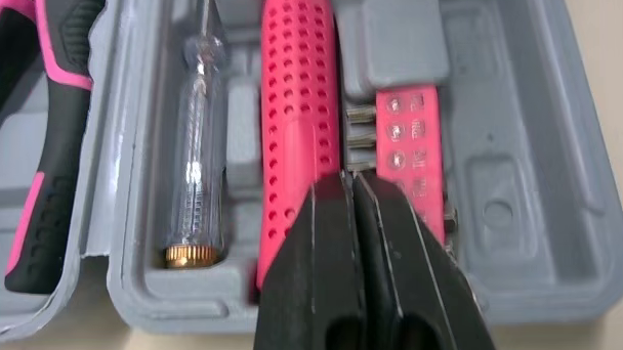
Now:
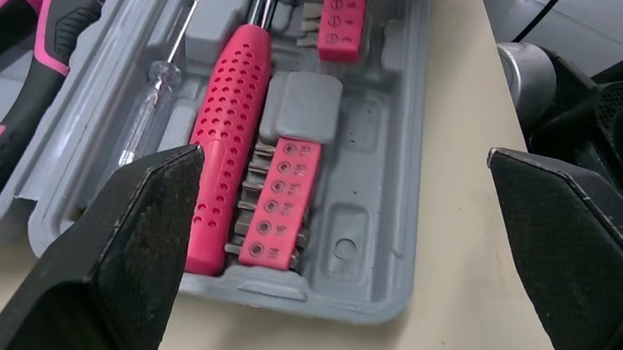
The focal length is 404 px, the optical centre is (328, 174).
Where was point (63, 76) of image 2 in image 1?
[87, 90]
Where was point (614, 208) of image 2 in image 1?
on the gripper
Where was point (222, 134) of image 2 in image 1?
[303, 109]
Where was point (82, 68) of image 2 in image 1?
[106, 73]
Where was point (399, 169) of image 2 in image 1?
[553, 91]
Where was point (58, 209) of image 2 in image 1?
[136, 260]
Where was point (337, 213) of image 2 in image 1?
[473, 170]
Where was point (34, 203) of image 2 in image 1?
[105, 258]
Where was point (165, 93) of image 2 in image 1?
[213, 76]
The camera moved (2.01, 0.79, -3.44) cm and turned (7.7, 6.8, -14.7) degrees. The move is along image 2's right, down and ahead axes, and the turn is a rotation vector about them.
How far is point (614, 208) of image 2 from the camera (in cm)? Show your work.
In image 1: it moves with the camera, so can't triangulate
Depth ≈ 6.4 cm
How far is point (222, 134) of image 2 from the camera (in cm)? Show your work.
In image 1: (303, 109)
Lens distortion: small
With the camera's turn undone = (303, 109) rotated by (-7.7, -6.8, 14.7) degrees = (266, 153)
Disparity in x = 266 − 222 = 44 px
Pixels from centre = 266 − 328 = -62 px
Depth = (focal length × move right − pixels from centre × move ahead) / disparity = (404 × 2.01 − (-62) × (-3.44)) / 44 = (812.04 − 213.28) / 44 = 598.76 / 44 = 13.6 cm
